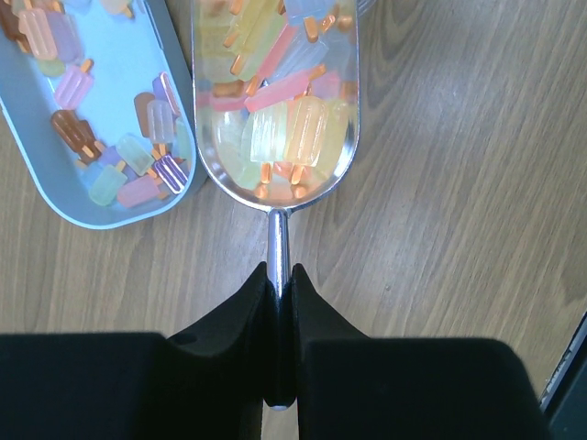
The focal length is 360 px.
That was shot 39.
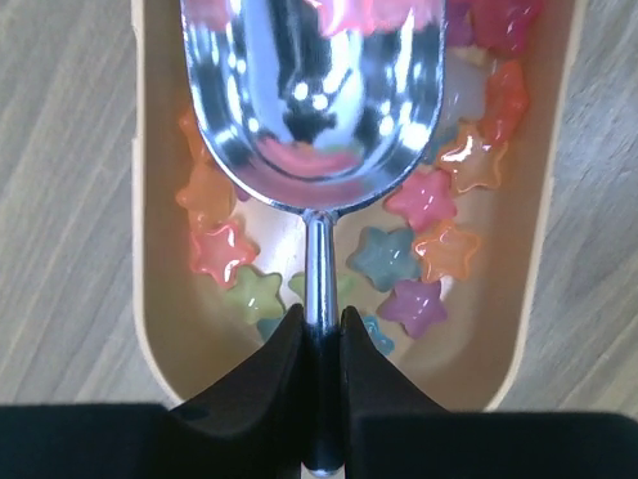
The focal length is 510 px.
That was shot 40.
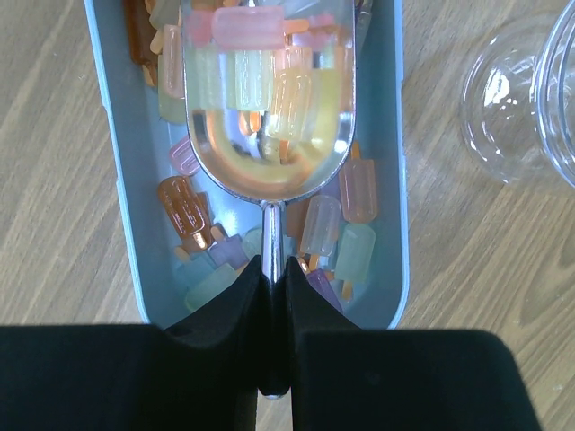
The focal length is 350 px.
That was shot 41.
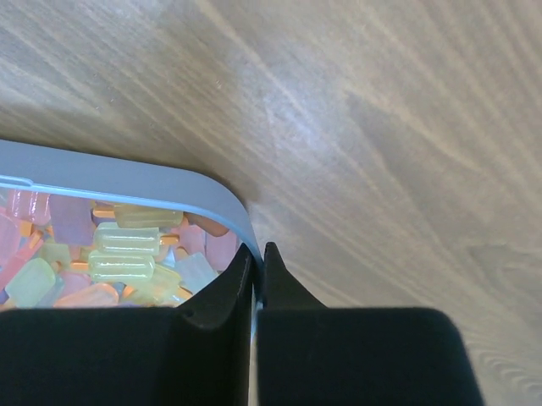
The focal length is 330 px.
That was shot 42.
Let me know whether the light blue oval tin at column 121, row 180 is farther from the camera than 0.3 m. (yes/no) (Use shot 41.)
no
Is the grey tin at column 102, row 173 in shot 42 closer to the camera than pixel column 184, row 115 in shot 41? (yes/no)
yes
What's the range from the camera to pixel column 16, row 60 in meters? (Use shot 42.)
0.122
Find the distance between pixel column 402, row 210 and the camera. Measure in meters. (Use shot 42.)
0.189
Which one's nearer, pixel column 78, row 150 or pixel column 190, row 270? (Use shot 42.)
pixel column 78, row 150
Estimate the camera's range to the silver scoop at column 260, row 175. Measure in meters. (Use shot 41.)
0.135
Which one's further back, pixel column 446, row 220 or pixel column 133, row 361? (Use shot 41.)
pixel column 446, row 220
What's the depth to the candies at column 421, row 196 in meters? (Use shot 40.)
0.162
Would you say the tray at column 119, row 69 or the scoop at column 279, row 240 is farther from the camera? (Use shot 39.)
tray
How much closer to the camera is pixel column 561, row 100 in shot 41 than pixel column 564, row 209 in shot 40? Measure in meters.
0.051
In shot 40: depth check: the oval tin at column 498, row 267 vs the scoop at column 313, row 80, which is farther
oval tin
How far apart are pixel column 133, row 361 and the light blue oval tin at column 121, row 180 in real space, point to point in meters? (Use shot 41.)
0.112
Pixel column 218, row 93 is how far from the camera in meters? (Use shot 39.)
0.122
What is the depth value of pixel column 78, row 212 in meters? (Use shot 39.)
0.222
